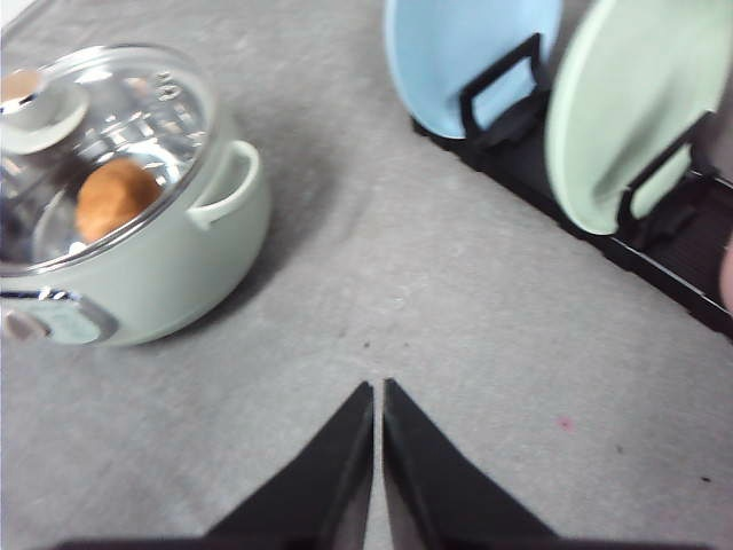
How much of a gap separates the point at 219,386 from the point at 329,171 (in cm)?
24.3

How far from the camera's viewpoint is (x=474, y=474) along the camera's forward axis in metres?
0.083

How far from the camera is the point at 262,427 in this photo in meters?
0.400

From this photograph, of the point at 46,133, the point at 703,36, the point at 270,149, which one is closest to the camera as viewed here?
the point at 46,133

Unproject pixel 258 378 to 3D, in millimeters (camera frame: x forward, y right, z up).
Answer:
(424, -97, -86)

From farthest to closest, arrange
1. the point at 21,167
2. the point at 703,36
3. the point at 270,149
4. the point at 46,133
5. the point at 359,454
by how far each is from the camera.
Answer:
the point at 270,149 → the point at 21,167 → the point at 703,36 → the point at 46,133 → the point at 359,454

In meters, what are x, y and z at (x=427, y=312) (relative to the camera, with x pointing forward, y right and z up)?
(0.432, 0.043, -0.032)

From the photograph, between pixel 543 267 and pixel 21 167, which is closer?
pixel 543 267

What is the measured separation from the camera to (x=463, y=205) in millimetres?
487

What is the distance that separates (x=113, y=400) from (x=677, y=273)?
1.541ft

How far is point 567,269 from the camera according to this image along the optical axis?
0.435 m

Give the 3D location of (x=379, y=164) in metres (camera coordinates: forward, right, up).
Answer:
(0.532, 0.003, 0.112)

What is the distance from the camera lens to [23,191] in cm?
48.1

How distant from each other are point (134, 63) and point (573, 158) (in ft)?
1.223

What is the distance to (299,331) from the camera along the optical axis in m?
0.441

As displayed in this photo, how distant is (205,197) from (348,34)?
0.384 meters

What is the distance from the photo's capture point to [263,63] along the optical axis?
65.6 centimetres

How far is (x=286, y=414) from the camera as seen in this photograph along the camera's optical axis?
1.321ft

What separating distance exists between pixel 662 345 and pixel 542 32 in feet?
1.023

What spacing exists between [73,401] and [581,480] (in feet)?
1.333

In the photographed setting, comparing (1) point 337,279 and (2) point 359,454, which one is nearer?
(2) point 359,454

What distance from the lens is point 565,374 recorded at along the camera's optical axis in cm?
39.0

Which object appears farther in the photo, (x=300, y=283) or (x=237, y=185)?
(x=300, y=283)
